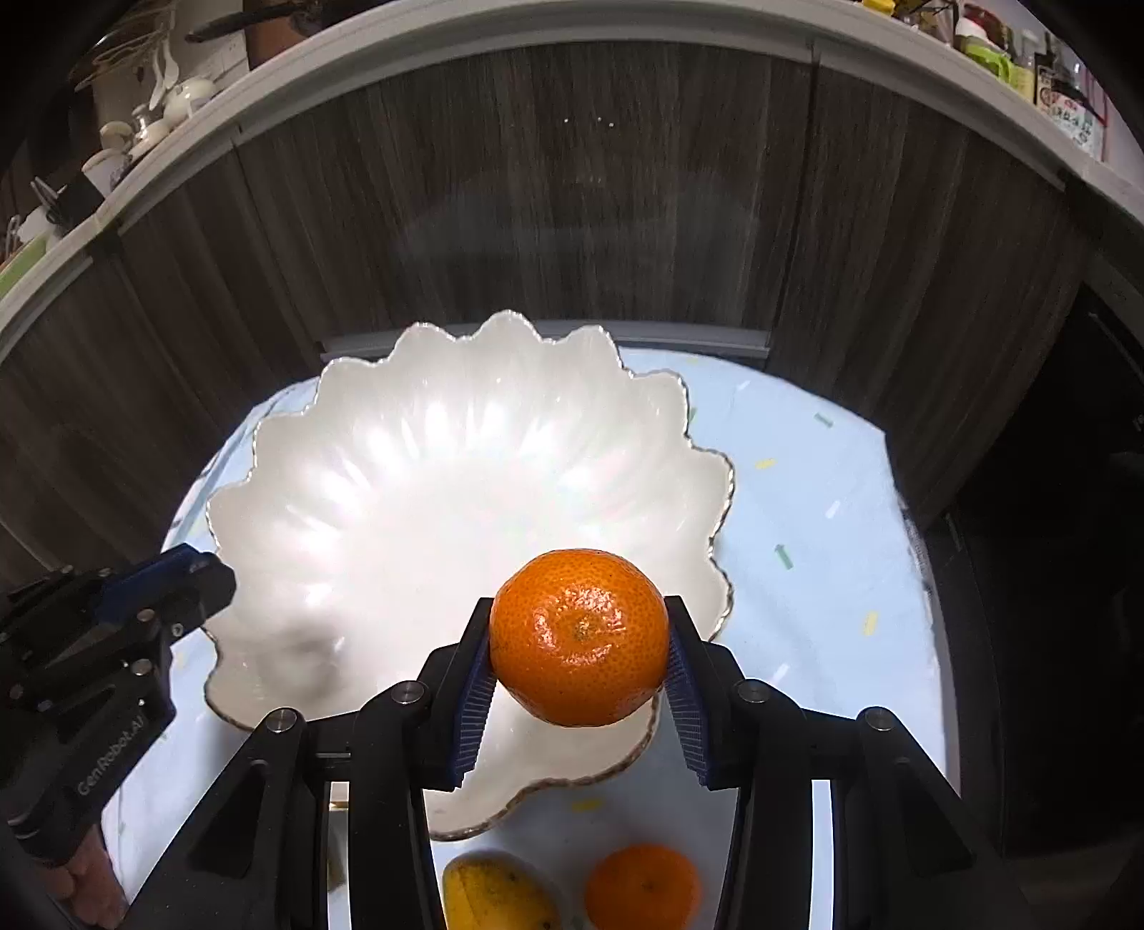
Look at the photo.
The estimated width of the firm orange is 42 mm.
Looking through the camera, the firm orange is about 93 mm away.
